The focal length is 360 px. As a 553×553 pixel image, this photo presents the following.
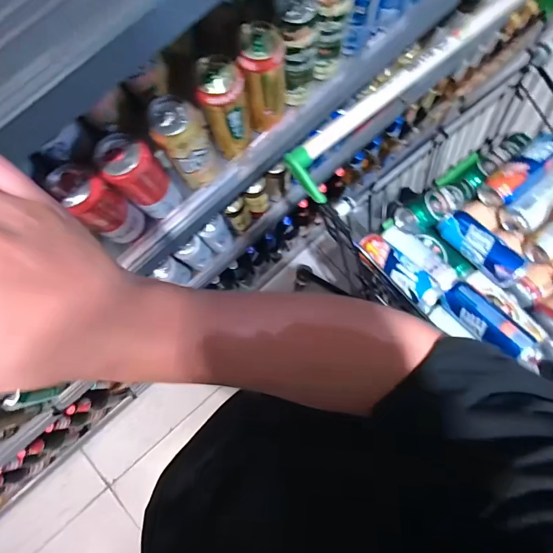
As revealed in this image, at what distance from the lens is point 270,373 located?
9.26 inches

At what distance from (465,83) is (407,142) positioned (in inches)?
11.55

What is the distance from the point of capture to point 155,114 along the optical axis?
0.444m

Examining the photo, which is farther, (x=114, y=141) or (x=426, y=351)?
(x=114, y=141)

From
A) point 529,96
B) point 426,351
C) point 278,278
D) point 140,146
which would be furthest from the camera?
point 278,278

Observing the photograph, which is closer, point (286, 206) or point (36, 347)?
point (36, 347)

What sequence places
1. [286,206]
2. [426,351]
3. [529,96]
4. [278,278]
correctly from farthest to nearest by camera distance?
1. [278,278]
2. [286,206]
3. [529,96]
4. [426,351]

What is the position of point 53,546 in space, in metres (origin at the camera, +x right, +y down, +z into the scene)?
(-0.868, 1.050, 1.418)

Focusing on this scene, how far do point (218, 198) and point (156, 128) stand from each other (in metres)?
0.185

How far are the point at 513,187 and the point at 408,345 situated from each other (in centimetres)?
61.2

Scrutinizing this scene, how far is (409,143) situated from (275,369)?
121.7cm

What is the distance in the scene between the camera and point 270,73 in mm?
497

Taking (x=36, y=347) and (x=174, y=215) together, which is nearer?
(x=36, y=347)

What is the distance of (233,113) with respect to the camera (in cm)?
49.3

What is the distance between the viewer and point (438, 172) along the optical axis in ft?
2.482

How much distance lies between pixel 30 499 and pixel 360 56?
1941mm

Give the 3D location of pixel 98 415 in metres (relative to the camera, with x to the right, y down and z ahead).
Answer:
(-0.606, 0.474, 1.242)

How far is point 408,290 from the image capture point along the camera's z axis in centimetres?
65.9

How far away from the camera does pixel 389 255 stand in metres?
0.691

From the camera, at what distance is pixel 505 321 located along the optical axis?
634 mm

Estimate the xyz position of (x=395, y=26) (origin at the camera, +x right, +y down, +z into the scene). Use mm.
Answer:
(200, -420, 613)

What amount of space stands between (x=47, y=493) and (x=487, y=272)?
1823 millimetres

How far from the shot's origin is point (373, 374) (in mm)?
247
